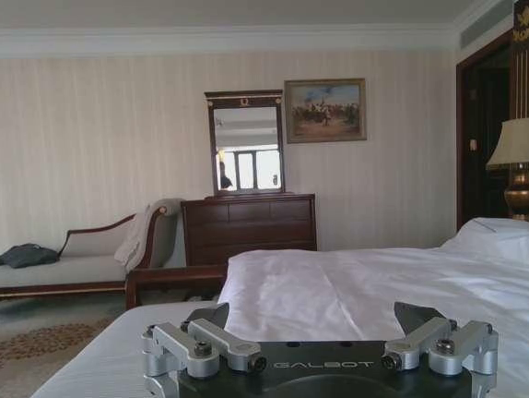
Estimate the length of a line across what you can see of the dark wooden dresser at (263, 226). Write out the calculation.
Physical size ≈ 114.1 cm
Opposite edges: (184, 233), (315, 223)
Size in the image = √((315 - 184)² + (233 - 223)²) = 131 px
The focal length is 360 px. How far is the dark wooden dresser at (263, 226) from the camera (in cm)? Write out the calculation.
Depth = focal length · physical size / size in the image = 360 · 114.1 / 131 = 313.6 cm
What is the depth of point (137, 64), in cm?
341.6
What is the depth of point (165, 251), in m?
3.23
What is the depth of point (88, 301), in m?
3.21
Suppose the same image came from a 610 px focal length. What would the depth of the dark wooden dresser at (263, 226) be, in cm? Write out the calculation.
Depth = focal length · physical size / size in the image = 610 · 114.1 / 131 = 531.3 cm
